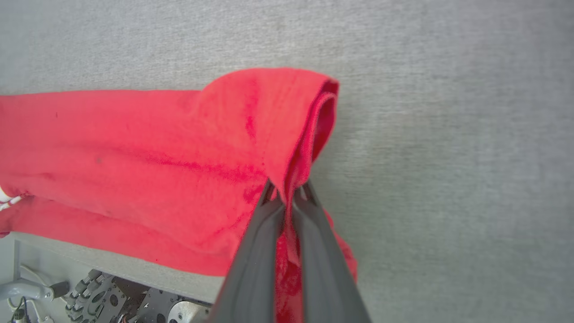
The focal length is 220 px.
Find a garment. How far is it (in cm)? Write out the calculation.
Location: (142, 166)
Opposite edges: (169, 90), (169, 266)
Span in pixels = 266 - 90 = 176 px
Physical span ≈ 13.6 cm
Distance = focal length × physical span / span in pixels = 220 × 13.6 / 176 = 17.0 cm
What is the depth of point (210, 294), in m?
0.174
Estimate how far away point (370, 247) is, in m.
0.127
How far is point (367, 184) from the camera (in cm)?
12.5
